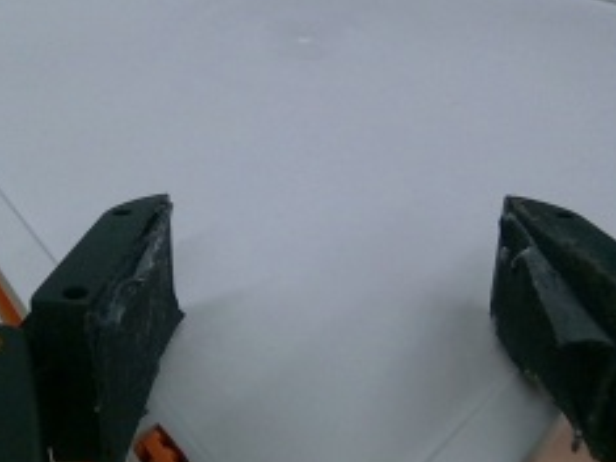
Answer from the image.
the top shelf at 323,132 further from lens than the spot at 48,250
yes
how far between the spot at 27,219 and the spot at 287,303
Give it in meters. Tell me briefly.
Between the spot at 27,219 and the spot at 287,303, the distance is 0.057 m.
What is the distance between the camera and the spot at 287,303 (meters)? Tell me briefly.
The spot at 287,303 sits 0.095 m from the camera.
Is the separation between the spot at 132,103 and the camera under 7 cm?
no
